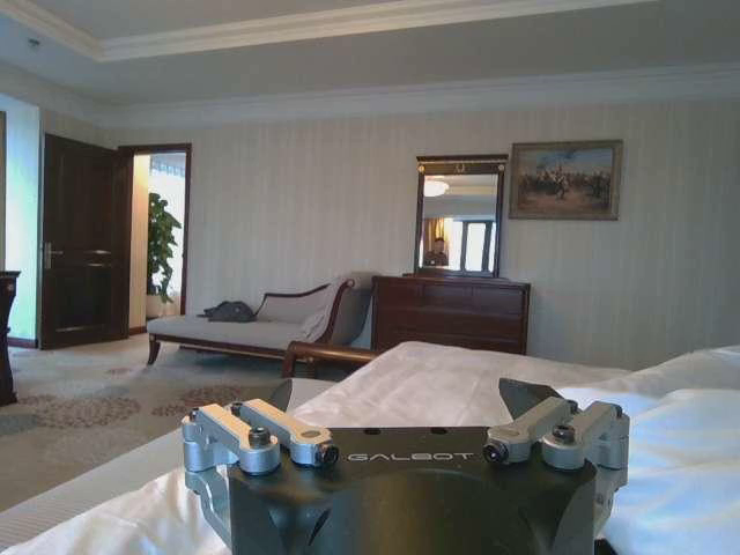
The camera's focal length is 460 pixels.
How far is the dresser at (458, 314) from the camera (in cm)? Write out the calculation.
Actual size ≈ 109.6 cm
Edge pixels: (373, 312), (527, 316)
Apparent size = √((527 − 373)² + (316 − 312)²) = 154 px
Distance from the camera = focal length × actual size / apparent size = 460 × 109.6 / 154 = 327.4 cm
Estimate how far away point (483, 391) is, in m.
1.21
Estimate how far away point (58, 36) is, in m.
3.13
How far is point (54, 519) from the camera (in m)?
0.87
